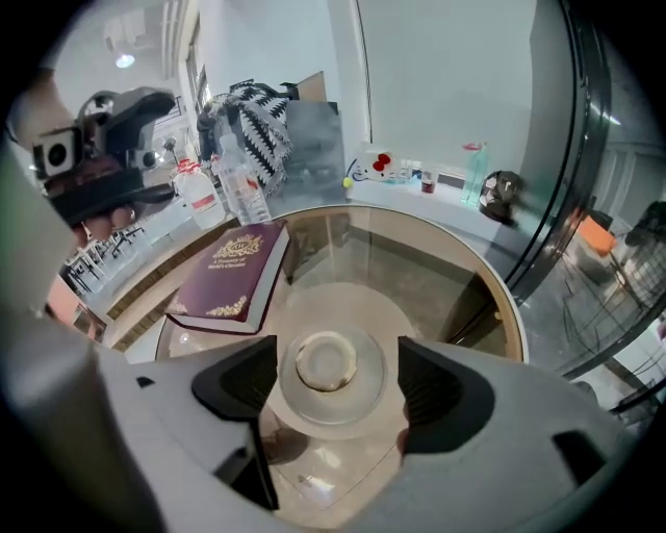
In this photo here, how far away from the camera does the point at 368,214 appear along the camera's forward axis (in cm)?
42.8

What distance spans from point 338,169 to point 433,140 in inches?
20.13

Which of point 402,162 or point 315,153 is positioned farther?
point 402,162

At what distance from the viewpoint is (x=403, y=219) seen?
37.9cm

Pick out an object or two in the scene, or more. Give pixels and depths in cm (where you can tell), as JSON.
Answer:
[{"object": "round glass table", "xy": [500, 297]}, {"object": "dark red book", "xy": [234, 273], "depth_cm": 20.1}, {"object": "knobbed lid", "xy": [326, 362]}]

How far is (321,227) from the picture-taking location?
0.483 metres

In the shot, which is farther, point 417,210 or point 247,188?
point 417,210

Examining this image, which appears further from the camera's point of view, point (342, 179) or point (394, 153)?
point (342, 179)

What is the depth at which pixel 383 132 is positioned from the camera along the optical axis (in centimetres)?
72.3

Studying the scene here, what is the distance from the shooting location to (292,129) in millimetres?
494

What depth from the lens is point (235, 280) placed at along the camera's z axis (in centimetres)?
19.0

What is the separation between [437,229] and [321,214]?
32.0 cm

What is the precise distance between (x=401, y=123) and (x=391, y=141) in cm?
11.3

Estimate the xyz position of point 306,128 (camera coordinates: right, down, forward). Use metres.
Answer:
(-0.120, -0.566, 0.528)

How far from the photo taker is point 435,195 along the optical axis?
24.51 inches

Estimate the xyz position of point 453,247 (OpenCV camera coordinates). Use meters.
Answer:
(0.256, -0.038, 0.295)

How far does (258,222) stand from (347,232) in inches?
10.35

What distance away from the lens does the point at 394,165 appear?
680mm
